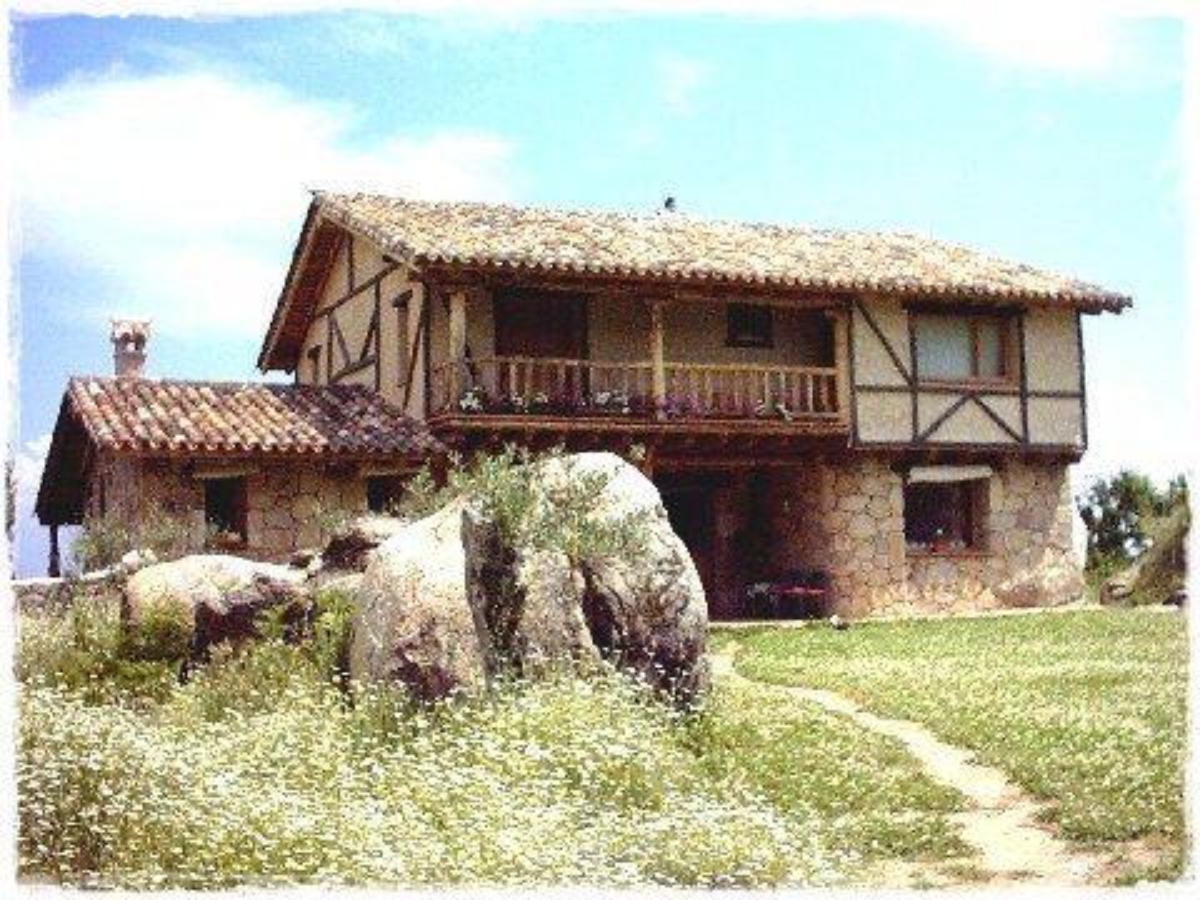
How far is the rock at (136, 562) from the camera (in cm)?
1319.5
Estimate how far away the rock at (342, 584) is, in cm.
1034.0
